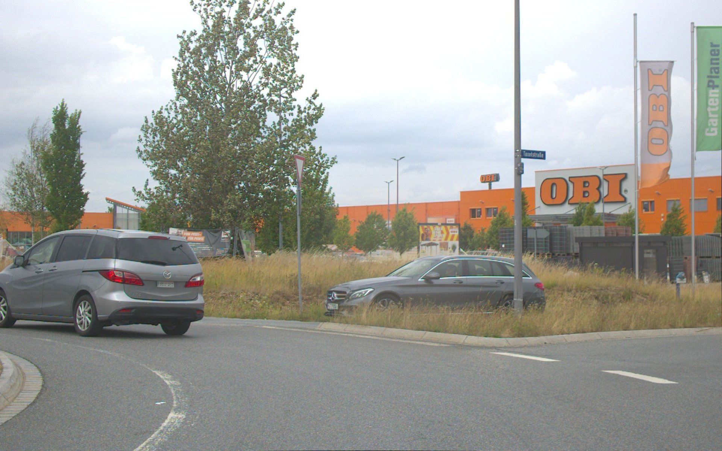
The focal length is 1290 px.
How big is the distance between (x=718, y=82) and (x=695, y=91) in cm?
94

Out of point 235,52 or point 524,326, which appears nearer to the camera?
point 524,326

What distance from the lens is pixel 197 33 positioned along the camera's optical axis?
147 ft

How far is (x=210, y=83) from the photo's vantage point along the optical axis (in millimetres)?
45133

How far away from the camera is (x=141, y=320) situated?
18.2m

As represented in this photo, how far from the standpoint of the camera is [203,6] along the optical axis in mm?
45267

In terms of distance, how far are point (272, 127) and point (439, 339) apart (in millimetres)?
26914

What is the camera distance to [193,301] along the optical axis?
18719 mm

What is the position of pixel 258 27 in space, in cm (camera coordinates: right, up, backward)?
(-346, 663, -4453)

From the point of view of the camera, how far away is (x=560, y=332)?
2067 cm

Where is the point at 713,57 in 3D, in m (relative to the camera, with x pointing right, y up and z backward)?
(12.54, 5.75, -45.57)

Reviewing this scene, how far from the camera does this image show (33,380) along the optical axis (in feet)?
42.6

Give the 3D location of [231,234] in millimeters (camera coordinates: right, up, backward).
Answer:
(-4434, -465, -44921)

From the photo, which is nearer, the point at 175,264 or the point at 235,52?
the point at 175,264

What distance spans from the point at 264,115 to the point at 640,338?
25.9 metres

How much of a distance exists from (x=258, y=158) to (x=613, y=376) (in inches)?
1218

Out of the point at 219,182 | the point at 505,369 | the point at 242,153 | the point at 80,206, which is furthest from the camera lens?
the point at 80,206

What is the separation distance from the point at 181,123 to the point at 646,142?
52.7 feet

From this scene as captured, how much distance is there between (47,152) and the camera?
188ft

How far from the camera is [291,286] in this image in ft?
107

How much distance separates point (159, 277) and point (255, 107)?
28684 millimetres

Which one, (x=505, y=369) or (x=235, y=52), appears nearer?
(x=505, y=369)

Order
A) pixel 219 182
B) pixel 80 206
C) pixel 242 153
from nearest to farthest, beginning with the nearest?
pixel 242 153 → pixel 219 182 → pixel 80 206
